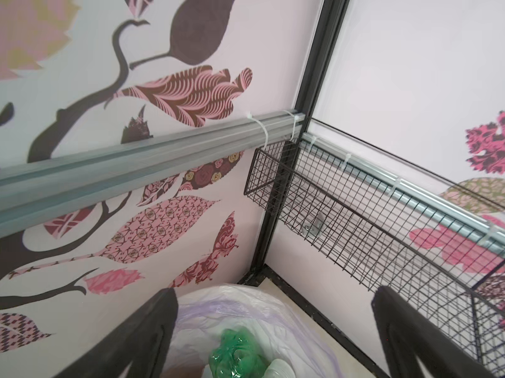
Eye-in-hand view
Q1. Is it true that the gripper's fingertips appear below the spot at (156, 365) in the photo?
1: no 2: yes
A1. 1

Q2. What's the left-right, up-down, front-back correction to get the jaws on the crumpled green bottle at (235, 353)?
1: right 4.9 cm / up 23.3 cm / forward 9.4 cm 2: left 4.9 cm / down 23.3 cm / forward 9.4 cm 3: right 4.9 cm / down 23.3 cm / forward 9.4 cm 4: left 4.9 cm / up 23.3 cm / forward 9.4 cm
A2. 2

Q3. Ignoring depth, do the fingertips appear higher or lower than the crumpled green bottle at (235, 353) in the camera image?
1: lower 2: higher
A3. 2

